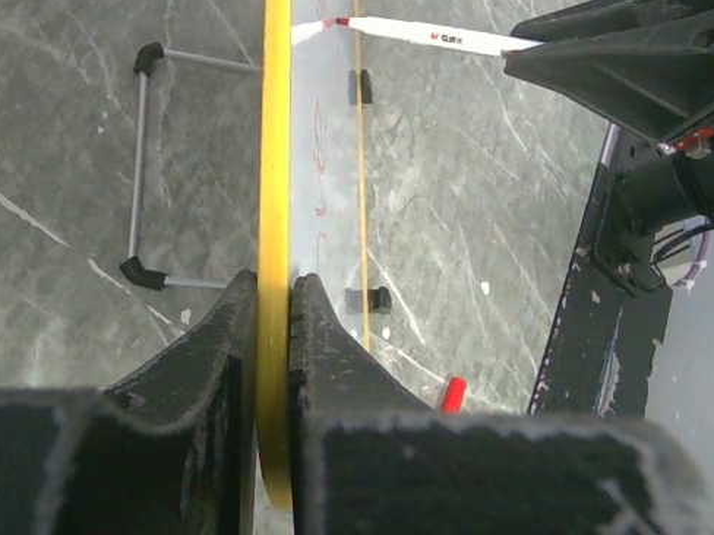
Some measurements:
The along-axis distance from the fingertips to the shiny plastic marker at pixel (435, 35) works out to 16.4 centimetres.
The side of the gripper that the shiny plastic marker at pixel (435, 35) is on is the right.
